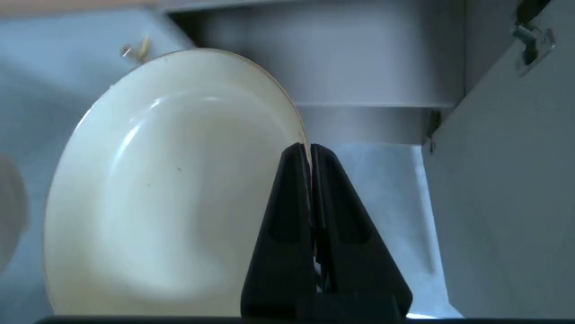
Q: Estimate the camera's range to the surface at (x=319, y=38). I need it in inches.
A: 21.7
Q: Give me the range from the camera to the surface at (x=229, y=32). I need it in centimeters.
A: 58.6
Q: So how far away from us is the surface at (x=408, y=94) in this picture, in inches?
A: 20.3
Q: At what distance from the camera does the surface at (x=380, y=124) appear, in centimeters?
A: 81.4
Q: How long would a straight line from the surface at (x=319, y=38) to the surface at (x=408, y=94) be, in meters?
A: 0.193
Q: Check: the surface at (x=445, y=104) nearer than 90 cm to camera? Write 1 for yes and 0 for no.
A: 1
